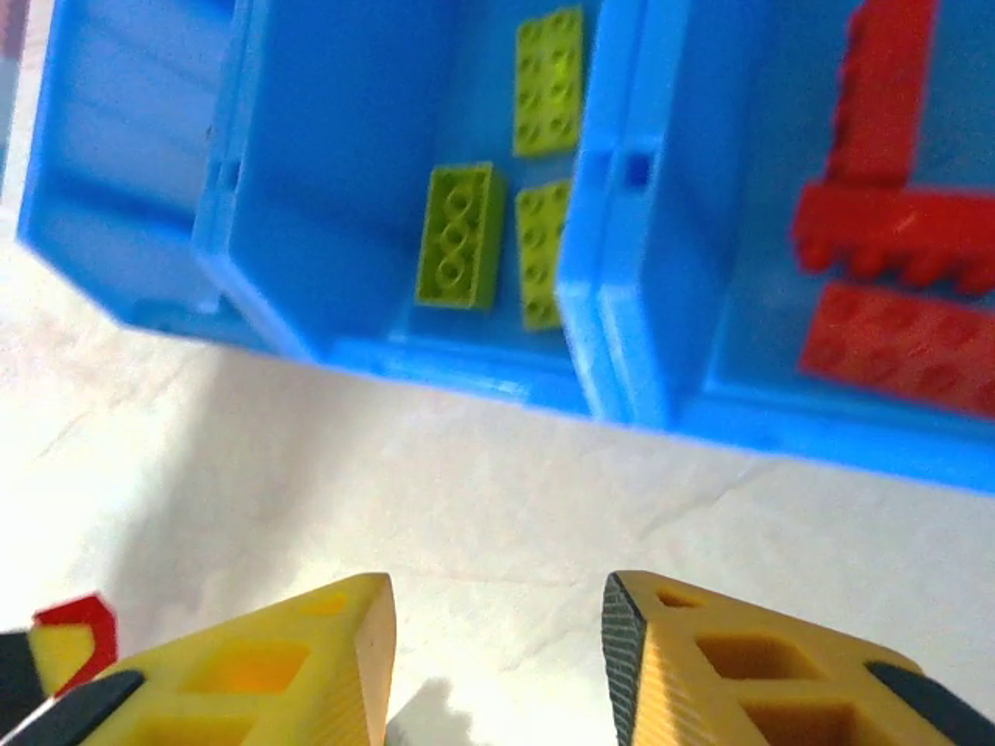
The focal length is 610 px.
If a scanner bar swept this photo starting at its right side, which would it pass over sooner, the lime-green brick at (540, 209) or the red lego brick at (893, 342)?
the red lego brick
Compared with the red lego brick at (893, 342), does the lime-green lego at (468, 195) have more room between it and the photo's top edge?
no
Sharing only one half of the picture, left or right, which half would mostly show the red lego brick at (893, 342)?
right
Does the blue bin at (237, 156) come before or after the image centre in a left-to-right scan?
before
